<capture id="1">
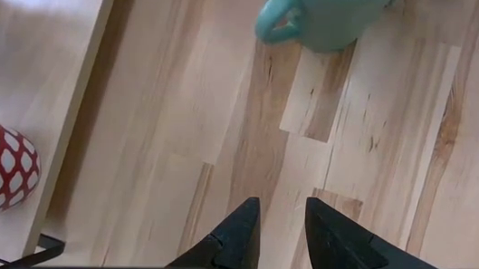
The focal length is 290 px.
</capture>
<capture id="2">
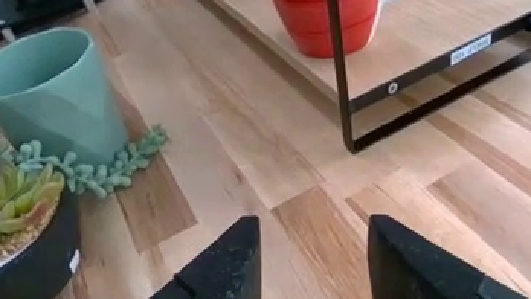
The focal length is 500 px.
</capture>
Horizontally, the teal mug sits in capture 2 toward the left.
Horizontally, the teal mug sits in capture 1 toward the right.
